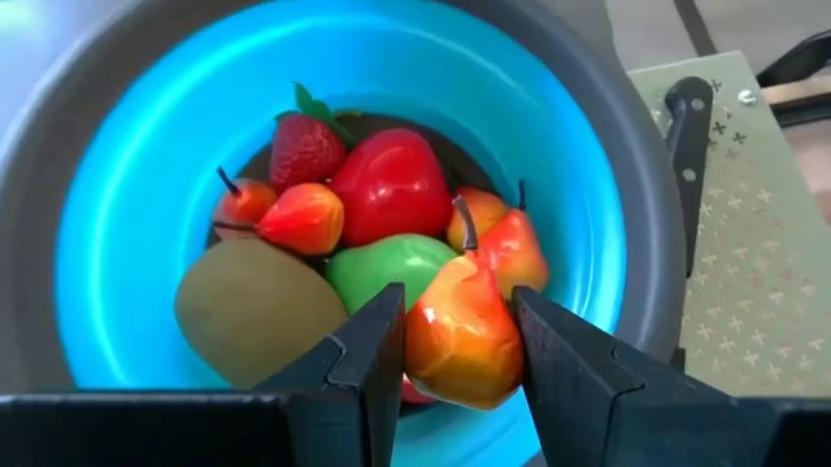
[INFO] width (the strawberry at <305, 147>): 3.1 centimetres
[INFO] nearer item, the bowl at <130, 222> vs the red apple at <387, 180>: The bowl
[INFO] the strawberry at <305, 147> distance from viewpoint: 17.7 centimetres
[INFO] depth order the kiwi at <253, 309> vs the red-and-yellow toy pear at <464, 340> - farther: The kiwi
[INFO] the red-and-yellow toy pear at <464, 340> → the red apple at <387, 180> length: 10.5 centimetres
